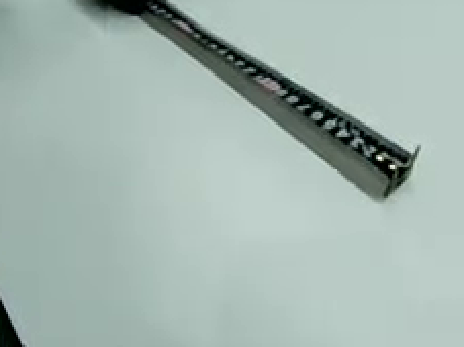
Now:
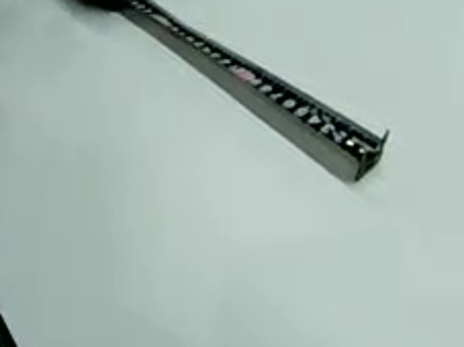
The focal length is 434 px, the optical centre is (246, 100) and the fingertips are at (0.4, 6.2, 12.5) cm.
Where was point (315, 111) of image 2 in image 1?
[343, 124]
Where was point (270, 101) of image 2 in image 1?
[297, 112]
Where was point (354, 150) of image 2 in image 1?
[384, 165]
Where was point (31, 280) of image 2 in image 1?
[37, 282]
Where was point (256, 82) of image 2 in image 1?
[282, 92]
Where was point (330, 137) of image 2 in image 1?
[359, 152]
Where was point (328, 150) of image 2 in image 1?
[356, 164]
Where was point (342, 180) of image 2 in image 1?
[370, 195]
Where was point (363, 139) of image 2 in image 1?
[393, 154]
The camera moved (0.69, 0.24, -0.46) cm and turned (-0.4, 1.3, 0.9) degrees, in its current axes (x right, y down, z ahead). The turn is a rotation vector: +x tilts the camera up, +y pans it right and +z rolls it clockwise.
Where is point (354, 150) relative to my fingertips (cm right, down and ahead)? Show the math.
Same point in image 1: (384, 165)
Lens distortion: too large to triangulate
Depth ≈ 22.4 cm
Right of the camera = (x - centre x) · depth / focal length = (354 - 246) · 22.4 / 434 = 5.6 cm
Down from the camera = (y - centre y) · depth / focal length = (150 - 100) · 22.4 / 434 = 2.6 cm
Offset = (right, down, depth) - fingertips = (5.6, 2.6, 22.4) - (0.4, 6.2, 12.5) = (5.2, -3.6, 9.9) cm
Would the fingertips close on that exact spot? no
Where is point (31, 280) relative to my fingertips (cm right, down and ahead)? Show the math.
Same point in image 1: (37, 282)
Lens distortion: too large to triangulate
Depth ≈ 18.0 cm
Right of the camera ≈ -10.5 cm
Down from the camera ≈ 8.8 cm
Offset = (right, down, depth) - fingertips = (-10.5, 8.8, 18.0) - (0.4, 6.2, 12.5) = (-10.9, 2.6, 5.5) cm
Would the fingertips close on that exact spot? no
